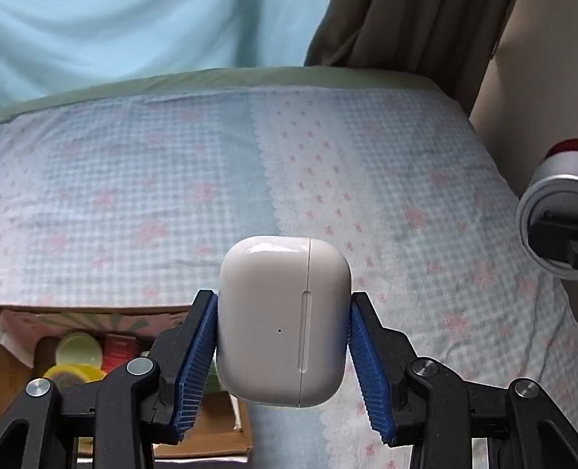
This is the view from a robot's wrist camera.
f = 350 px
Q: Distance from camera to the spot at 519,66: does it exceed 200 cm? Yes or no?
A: no
